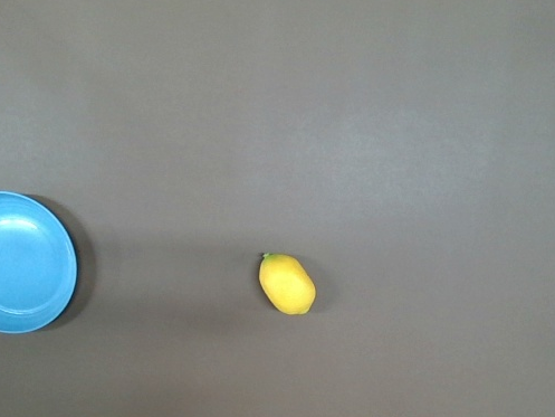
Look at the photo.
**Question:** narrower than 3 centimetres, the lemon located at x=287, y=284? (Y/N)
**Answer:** N.

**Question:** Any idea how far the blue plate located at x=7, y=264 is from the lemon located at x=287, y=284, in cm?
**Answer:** 39.7 centimetres.

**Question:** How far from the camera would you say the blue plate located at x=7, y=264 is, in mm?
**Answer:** 602 millimetres.

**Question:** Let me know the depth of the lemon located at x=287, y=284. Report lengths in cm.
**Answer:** 54.6 centimetres.

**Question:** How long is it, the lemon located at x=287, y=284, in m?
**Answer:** 0.091 metres.

